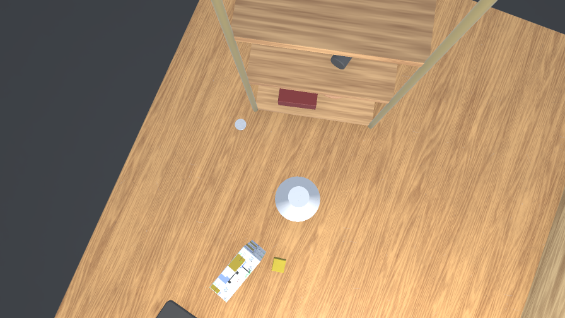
1. I'm trying to tell which is farther from the camera, the block seen at [297, 99] or the box seen at [238, 270].
I think the block.
2. In this picture, how far from the camera is the coin seen at [240, 124]? Roughly is fine.
0.92 meters or so.
3. Of the two, point [288, 23] and the cube seen at [279, 264], which one is farther back?
That's the cube seen at [279, 264].
